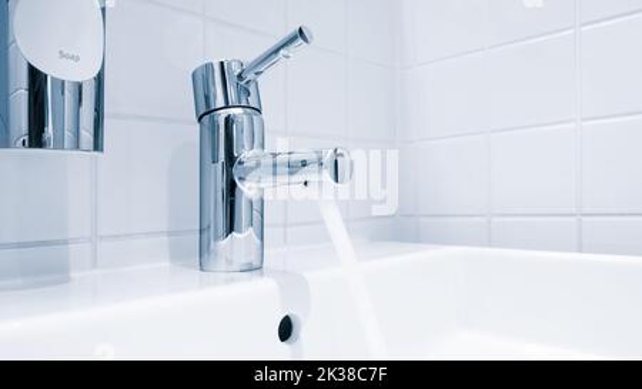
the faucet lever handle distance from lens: 0.542 metres
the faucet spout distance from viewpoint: 0.522 metres
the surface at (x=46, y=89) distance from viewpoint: 0.471 metres
